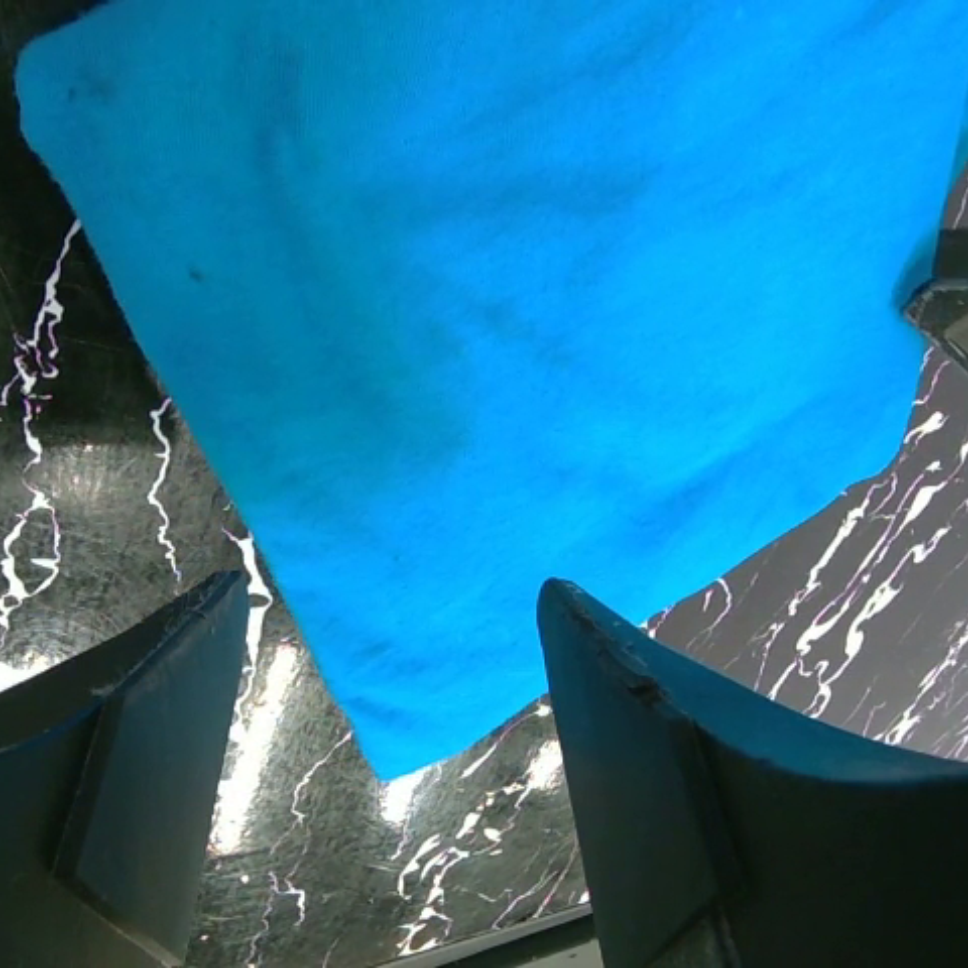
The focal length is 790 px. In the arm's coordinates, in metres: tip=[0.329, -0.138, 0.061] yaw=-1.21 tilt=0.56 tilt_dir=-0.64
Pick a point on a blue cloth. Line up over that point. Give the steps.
Blue cloth: pixel (513, 293)
Spot straight below the gripper: (343, 530)
Offset right in the picture ≈ 0.038 m
Offset up in the picture ≈ 0.045 m
Picture right, in the arm's axes = (cos(yaw), sin(yaw)) = (cos(-1.21), sin(-1.21)) = (0.353, -0.936)
Picture up, in the arm's axes = (-sin(yaw), cos(yaw)) = (0.936, 0.353)
Move = offset right × picture right + offset up × picture up = 0.038 × (0.353, -0.936) + 0.045 × (0.936, 0.353) = (0.056, -0.020) m
Target = tip + move = (0.329, -0.138) + (0.056, -0.020) = (0.385, -0.158) m
Length of the move = √(0.056² + (-0.020)²) = 0.059 m
Lined up before the move (within 0.02 m)? 0.059 ≥ 0.02, so no
